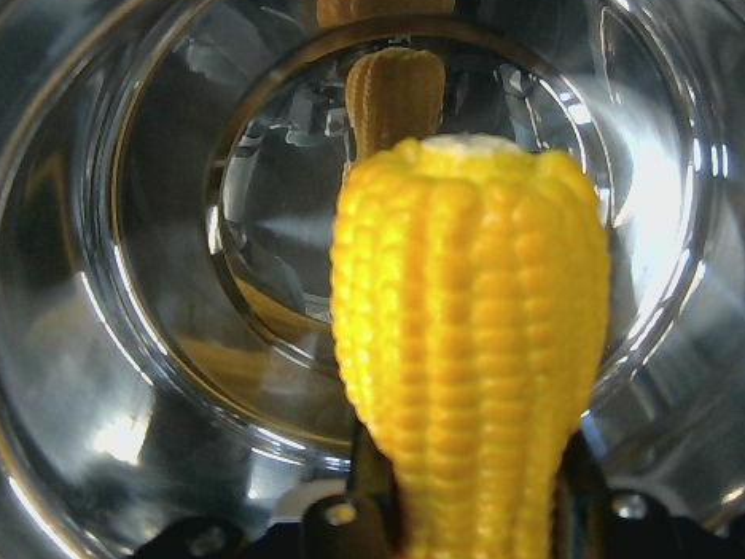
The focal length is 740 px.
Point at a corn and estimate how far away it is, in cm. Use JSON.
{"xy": [471, 255], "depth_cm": 12.2}
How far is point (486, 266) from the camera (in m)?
0.122
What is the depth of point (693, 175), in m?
0.234
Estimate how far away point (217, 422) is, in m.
0.235
